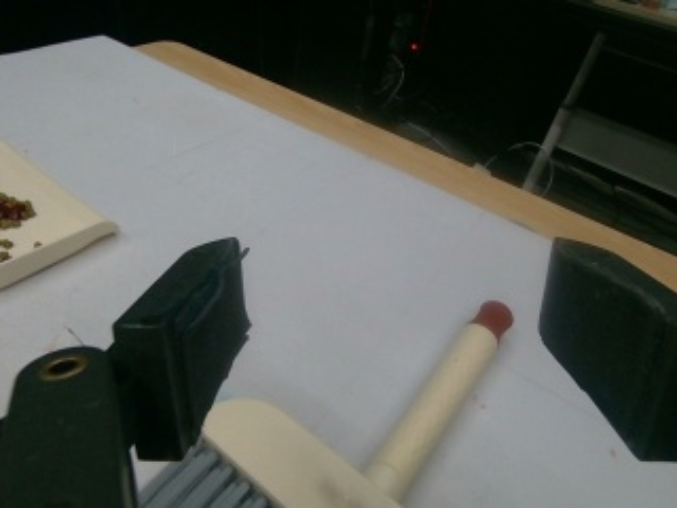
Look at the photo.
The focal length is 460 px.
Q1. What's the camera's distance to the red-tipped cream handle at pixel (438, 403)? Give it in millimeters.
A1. 233

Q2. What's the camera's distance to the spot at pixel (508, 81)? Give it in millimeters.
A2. 1563

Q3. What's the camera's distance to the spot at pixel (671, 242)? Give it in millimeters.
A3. 1602

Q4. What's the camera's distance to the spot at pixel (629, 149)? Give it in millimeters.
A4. 1410

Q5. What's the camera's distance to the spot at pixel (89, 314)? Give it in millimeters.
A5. 266

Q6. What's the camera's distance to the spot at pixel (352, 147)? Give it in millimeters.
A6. 481

